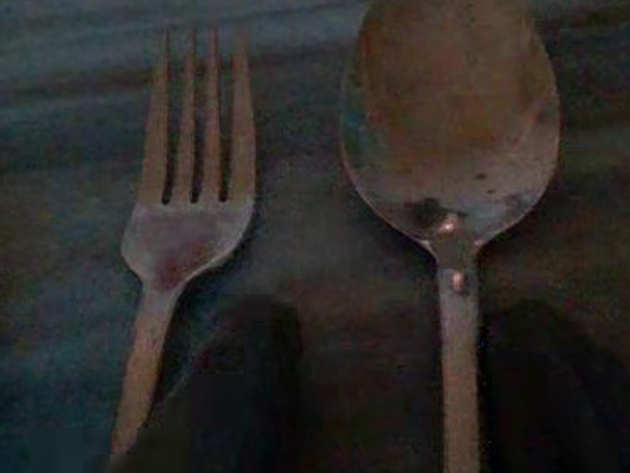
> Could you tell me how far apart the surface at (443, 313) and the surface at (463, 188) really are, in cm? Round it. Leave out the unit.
2
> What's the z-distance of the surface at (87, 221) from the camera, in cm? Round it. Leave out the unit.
12
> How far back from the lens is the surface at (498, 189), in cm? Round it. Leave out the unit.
12
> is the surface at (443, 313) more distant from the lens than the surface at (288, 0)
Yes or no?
No
